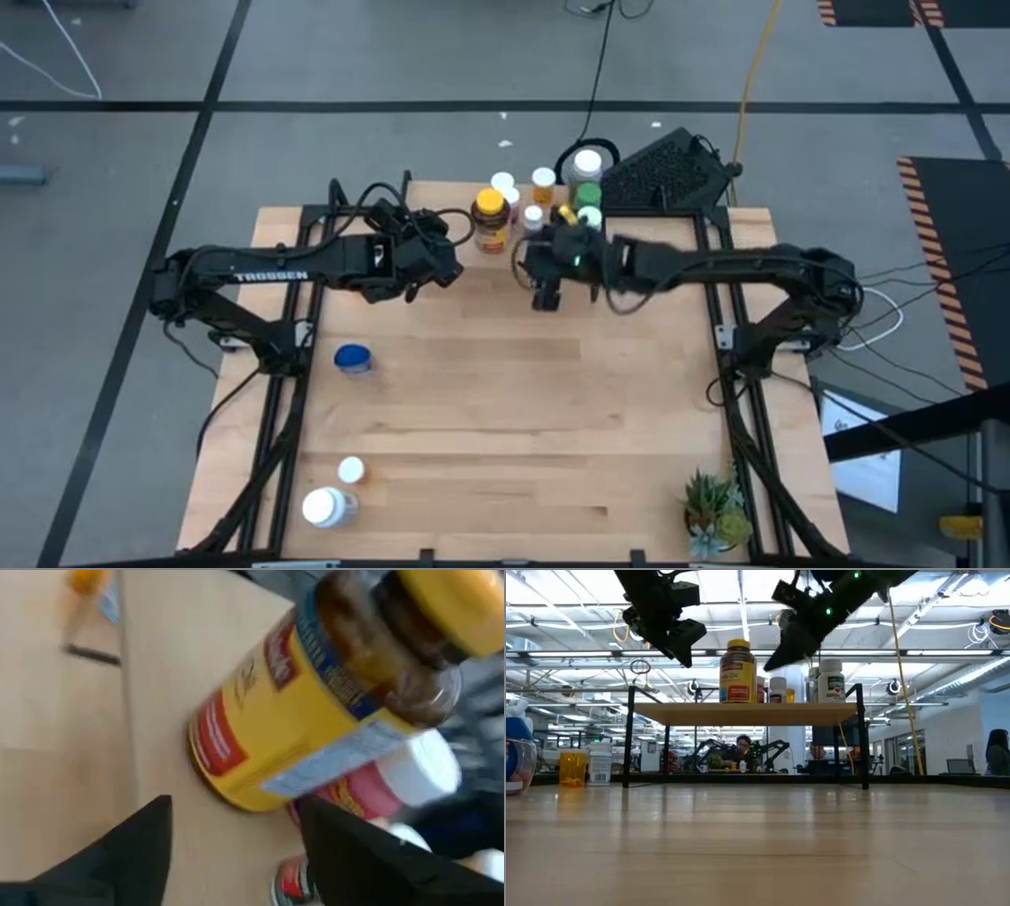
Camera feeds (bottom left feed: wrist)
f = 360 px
Query: End effector frame, image vertical: up or down toward the yellow lid at column 467, row 589?
Result: Up.
Query: How big is the sideways gap from the hand to the yellow lid at column 467, row 589, and which way, in m? A rough figure will do.
Result: 0.06 m to the right.
Query: Moving forward 0.032 m along where it's aimed, does the hand stay short of the yellow lid at column 467, row 589? (Y/N)
Result: N.
